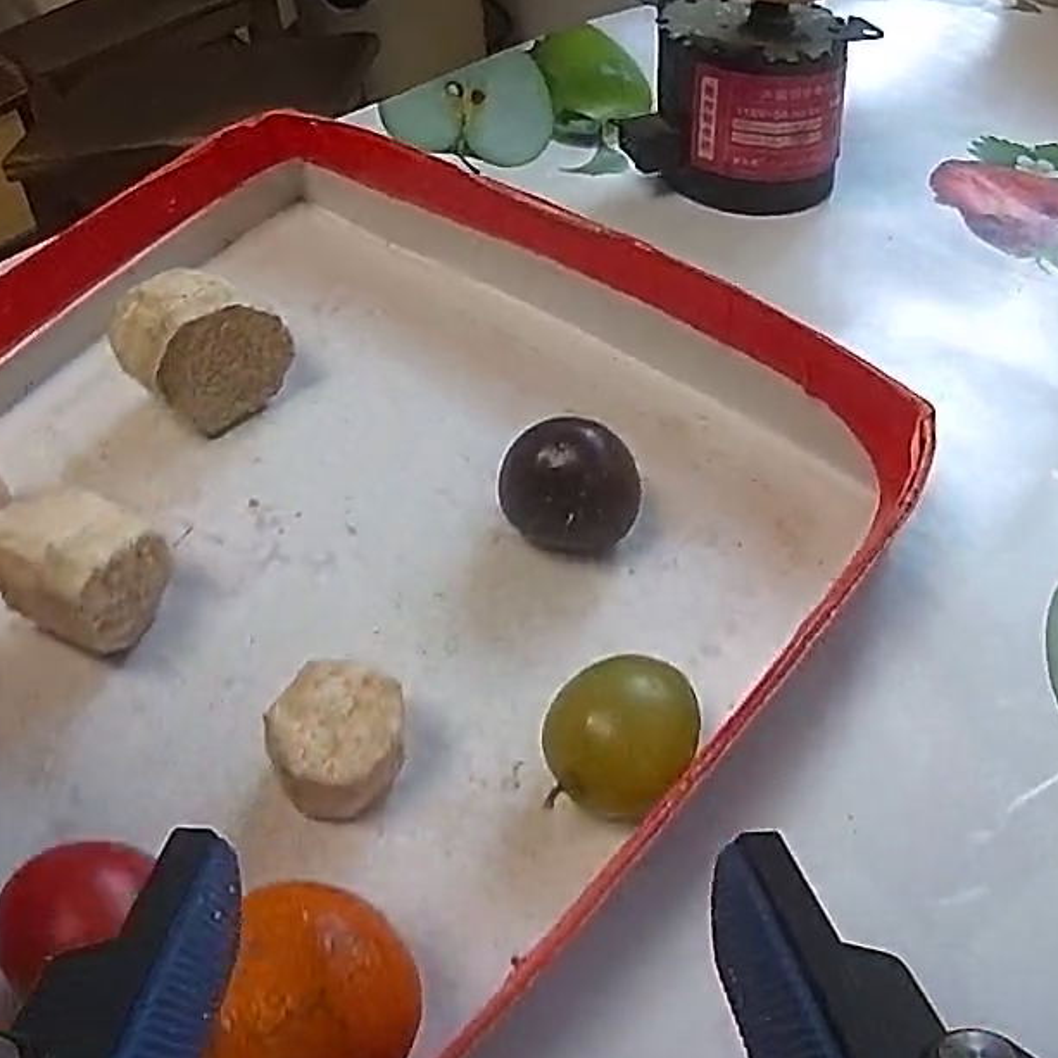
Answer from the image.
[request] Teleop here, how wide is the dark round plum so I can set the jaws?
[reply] 2.8 cm
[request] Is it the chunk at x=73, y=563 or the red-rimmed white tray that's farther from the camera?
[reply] the red-rimmed white tray
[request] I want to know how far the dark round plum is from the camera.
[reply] 20.4 cm
